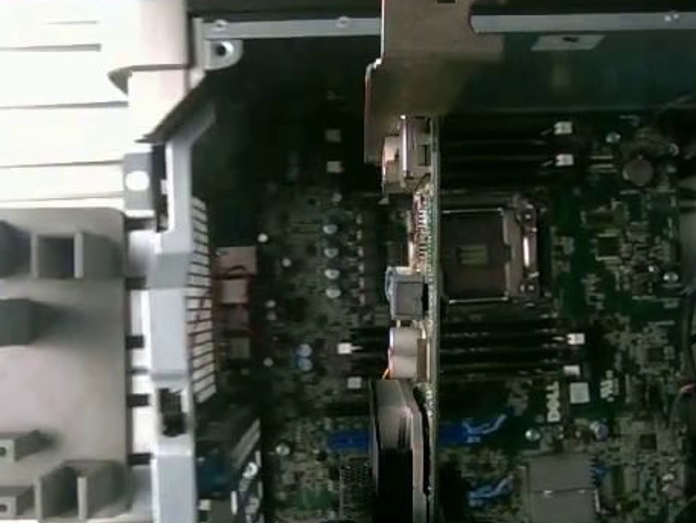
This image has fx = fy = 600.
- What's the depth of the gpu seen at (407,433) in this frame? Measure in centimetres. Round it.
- around 14cm
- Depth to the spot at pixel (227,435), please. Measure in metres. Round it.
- around 0.29m
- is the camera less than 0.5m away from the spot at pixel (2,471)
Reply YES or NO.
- YES
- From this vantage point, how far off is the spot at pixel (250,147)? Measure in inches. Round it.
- around 16in
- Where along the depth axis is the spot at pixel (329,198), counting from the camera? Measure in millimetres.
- around 396mm
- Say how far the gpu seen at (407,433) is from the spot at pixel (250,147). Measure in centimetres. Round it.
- around 30cm
